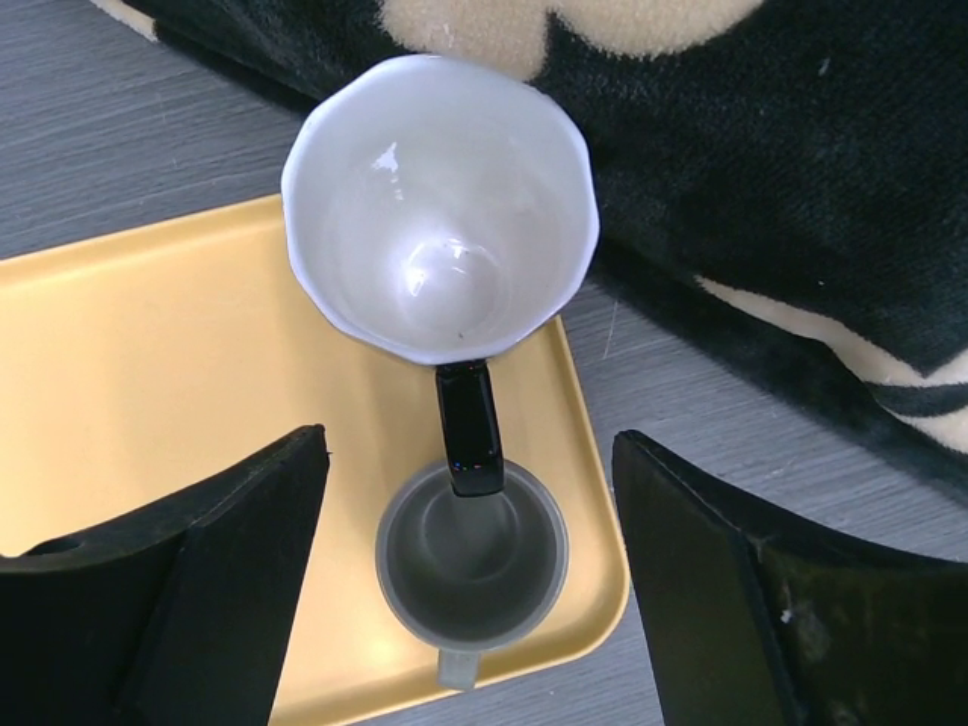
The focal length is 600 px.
Input: If the square yellow tray near <167, 348> were shoved to the left across the picture, would it head toward the middle or the edge? Return JSON.
Output: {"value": "the edge"}
Input: To centre the square yellow tray near <167, 348> in the shot, which way should the camera pan, left or right? Return JSON.
Output: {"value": "left"}
